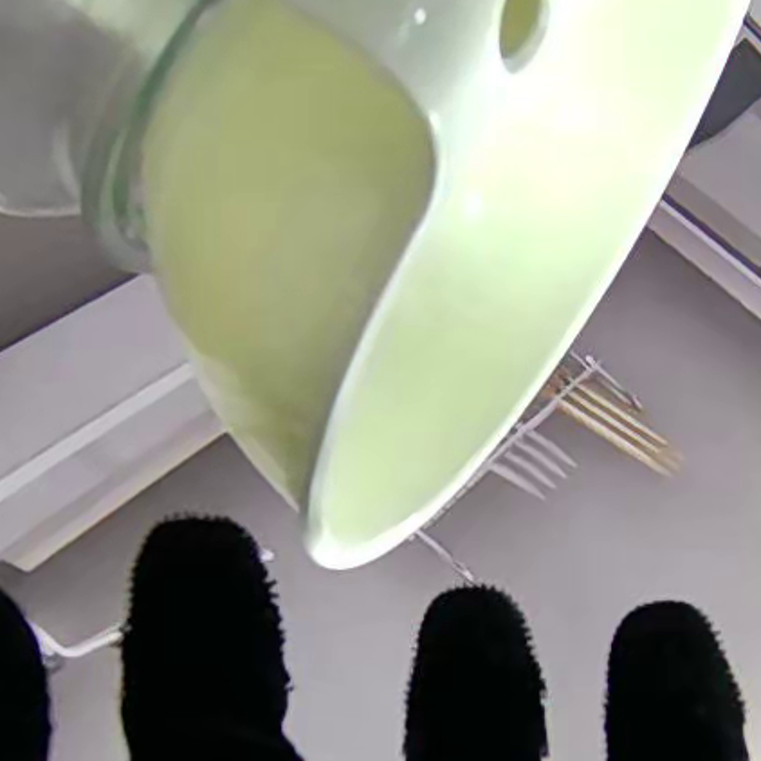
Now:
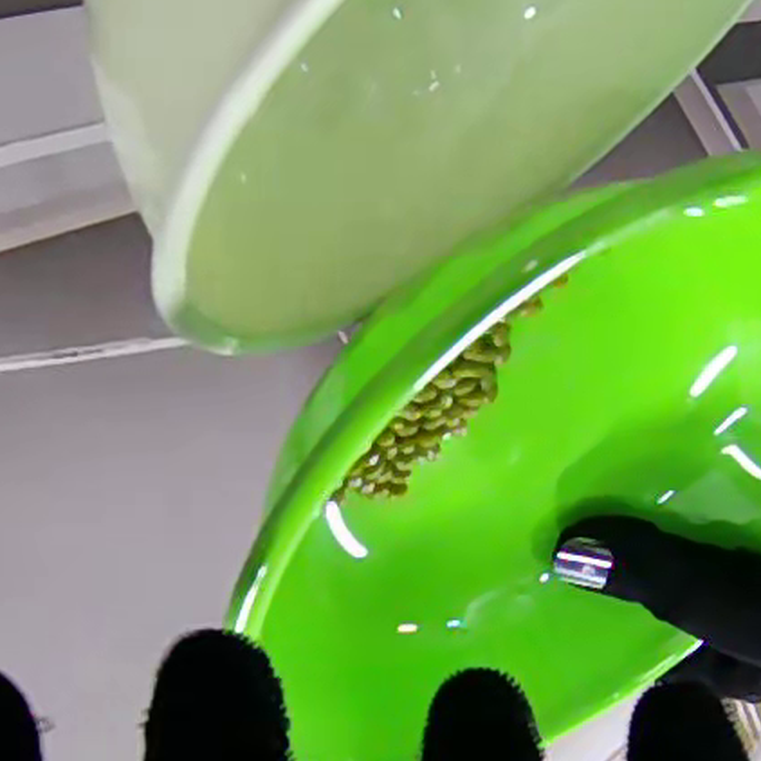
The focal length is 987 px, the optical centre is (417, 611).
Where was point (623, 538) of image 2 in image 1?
moved
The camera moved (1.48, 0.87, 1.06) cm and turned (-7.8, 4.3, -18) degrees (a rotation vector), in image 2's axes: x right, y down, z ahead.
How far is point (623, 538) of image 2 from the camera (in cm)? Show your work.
In image 1: it moved, so can't triangulate
Depth ≈ 26.5 cm
